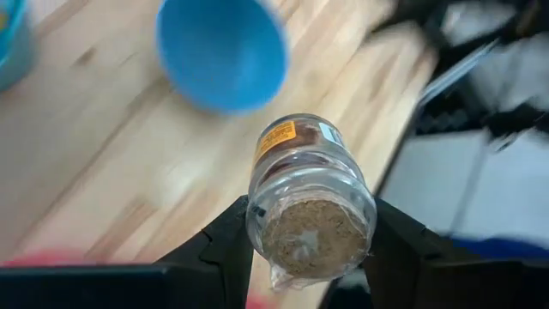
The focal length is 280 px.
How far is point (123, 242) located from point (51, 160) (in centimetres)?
11.1

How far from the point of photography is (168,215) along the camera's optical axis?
13.00 inches

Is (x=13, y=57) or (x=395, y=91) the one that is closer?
(x=13, y=57)

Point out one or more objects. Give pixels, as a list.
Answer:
- small glass spice jar [310,202]

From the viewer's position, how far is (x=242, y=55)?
0.372 m

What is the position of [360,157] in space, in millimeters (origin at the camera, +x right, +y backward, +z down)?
(148, -490, 1)

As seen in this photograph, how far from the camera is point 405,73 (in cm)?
56.4

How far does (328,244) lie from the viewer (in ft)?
0.249

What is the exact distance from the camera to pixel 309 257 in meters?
0.077

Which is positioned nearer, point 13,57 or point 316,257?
point 316,257

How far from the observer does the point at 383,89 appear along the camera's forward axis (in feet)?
1.736

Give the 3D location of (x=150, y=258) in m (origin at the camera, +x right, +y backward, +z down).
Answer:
(-0.146, -0.318, 0.117)

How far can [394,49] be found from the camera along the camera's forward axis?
550 mm

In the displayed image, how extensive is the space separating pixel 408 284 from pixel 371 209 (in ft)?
0.068

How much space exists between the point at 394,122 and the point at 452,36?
0.932ft

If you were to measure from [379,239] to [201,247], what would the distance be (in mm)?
50

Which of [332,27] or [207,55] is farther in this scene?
[332,27]

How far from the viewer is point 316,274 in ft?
0.257
